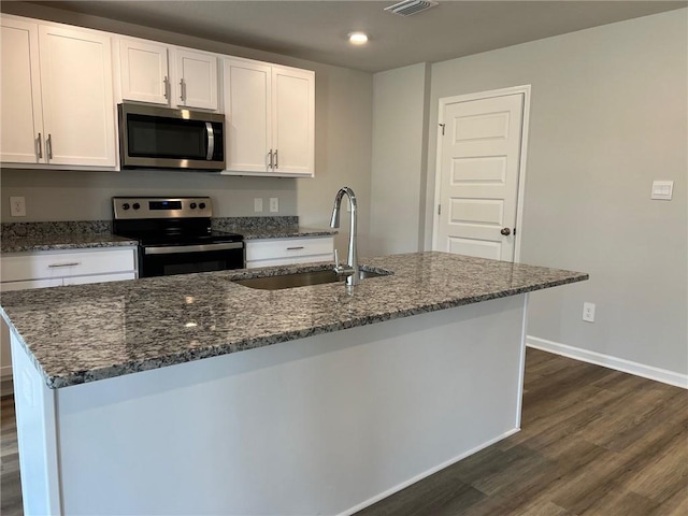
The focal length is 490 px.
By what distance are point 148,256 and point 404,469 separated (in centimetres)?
200

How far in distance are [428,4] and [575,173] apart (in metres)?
1.63

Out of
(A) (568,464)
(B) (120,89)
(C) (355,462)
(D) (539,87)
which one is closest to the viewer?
(C) (355,462)

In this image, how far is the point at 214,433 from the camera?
1470 mm

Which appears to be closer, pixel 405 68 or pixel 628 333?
pixel 628 333

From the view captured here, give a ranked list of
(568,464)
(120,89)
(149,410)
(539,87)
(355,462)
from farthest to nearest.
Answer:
(539,87) > (120,89) > (568,464) > (355,462) > (149,410)

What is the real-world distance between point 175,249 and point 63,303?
162 cm

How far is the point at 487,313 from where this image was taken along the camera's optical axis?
224cm

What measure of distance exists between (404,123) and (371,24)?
55.9 inches

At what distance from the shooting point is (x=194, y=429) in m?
1.43

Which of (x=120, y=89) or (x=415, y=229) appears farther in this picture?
(x=415, y=229)

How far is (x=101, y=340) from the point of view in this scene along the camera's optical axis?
121 cm

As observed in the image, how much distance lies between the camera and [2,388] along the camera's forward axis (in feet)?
9.40

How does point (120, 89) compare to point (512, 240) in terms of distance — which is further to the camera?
point (512, 240)

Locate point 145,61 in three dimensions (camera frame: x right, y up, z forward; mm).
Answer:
(-1299, 1285, 3234)

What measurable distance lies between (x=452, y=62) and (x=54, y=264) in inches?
138

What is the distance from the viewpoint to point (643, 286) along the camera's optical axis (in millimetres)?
3316

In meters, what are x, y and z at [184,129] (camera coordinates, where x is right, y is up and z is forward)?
(-1.11, 0.89, 3.43)

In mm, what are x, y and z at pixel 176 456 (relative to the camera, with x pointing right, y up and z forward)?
(-477, -566, 1408)

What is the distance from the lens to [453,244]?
14.9ft

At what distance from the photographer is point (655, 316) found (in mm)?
3285

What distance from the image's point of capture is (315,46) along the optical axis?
3.96 metres

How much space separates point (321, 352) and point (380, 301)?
26cm
